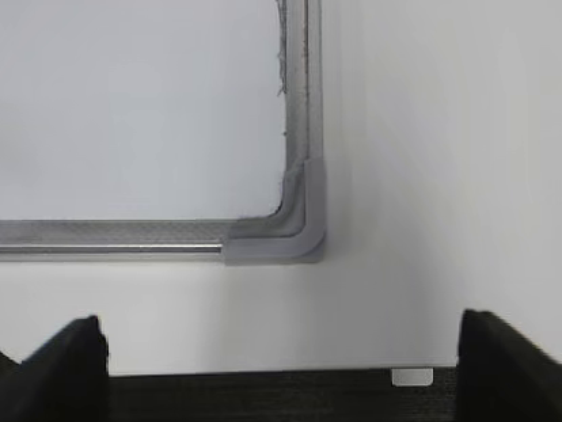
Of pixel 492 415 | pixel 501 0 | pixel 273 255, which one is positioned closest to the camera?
pixel 492 415

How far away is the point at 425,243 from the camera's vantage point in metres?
0.307

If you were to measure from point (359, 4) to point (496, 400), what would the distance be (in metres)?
0.276

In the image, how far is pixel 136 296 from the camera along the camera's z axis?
30.3cm

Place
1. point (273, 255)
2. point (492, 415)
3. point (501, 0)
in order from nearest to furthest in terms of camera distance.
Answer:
point (492, 415), point (273, 255), point (501, 0)

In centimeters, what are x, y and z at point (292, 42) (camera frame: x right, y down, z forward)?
(0.6, -8.2, 32.5)

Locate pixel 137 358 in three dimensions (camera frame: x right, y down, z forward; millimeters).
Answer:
(-64, 66, 296)

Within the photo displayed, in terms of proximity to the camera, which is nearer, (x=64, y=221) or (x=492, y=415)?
(x=492, y=415)

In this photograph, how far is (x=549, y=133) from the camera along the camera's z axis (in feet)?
1.047

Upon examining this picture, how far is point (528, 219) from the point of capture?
0.308 m

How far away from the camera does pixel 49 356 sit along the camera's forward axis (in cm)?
10.0

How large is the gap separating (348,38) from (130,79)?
0.110 metres

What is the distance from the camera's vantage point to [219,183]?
1.007 feet

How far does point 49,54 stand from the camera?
0.333m

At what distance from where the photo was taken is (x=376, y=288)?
302 mm

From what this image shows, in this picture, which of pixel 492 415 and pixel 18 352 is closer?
pixel 492 415

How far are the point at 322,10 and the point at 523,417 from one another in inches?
11.08

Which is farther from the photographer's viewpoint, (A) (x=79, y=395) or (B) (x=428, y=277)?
(B) (x=428, y=277)

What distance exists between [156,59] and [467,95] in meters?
0.153

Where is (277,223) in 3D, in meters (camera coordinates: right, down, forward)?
(-0.002, 0.005, 0.298)

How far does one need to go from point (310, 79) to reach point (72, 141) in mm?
117

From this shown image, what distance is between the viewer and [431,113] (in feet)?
1.063
